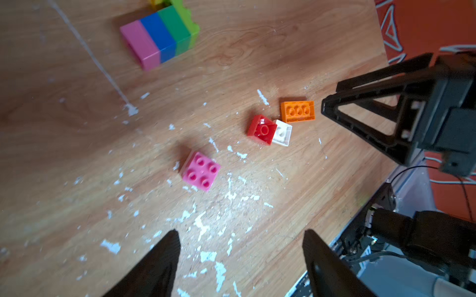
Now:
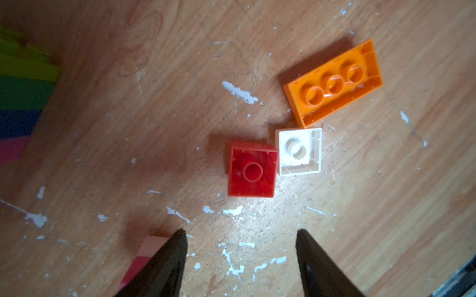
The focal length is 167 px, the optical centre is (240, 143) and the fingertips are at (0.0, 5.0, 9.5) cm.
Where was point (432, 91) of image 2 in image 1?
[329, 134]
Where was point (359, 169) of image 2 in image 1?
[300, 158]
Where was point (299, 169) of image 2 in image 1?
[279, 142]
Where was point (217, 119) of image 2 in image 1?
[250, 103]
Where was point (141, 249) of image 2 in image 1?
[187, 157]
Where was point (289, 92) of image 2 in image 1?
[283, 105]
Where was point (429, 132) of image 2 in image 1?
[327, 152]
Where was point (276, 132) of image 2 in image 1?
[274, 120]
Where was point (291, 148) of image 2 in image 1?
[278, 131]
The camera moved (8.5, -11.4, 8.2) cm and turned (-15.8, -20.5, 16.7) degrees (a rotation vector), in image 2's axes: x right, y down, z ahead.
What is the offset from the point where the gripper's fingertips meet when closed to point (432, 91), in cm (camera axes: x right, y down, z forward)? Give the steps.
In image 1: (329, 134)
Lens distortion: small
Without the rotation = (329, 134) rotated by (15.8, 20.5, -16.7) degrees = (425, 25)
Shift in y = 25 − 91 = -66 px
Pixels from centre = 25 − 143 = -118 px
Depth = (focal length × move down − pixels from centre × move ahead) / shift = (167 × (-11.4) − (-118) × 8.2) / (-66) = (-1903.8 − (-967.6)) / (-66) = -936.2 / (-66) = 14.2 cm
Right of the camera ≈ 16.4 cm
Down from the camera ≈ -4.1 cm
From the fingertips = (right, down, depth) − fingertips = (16.4, -4.1, 14.2) − (0.0, 5.0, 9.5) = (16.4, -9.1, 4.7) cm
Would the fingertips close on that exact spot? no
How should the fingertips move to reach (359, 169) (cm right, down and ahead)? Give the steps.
In image 1: (300, 158)
Lens distortion: small
Without the rotation = (300, 158) rotated by (15.8, 20.5, -16.7) degrees = (379, 76)
Shift in y = 76 − 169 = -93 px
Pixels from centre = 76 − 143 = -67 px
Depth = (focal length × move down − pixels from centre × move ahead) / shift = (167 × (-11.4) − (-67) × 8.2) / (-93) = (-1903.8 − (-549.4)) / (-93) = -1354.4 / (-93) = 14.6 cm
Right of the camera ≈ 10.4 cm
Down from the camera ≈ 2.1 cm
From the fingertips = (right, down, depth) − fingertips = (10.4, 2.1, 14.6) − (0.0, 5.0, 9.5) = (10.4, -2.9, 5.1) cm
Would the fingertips close on that exact spot? no
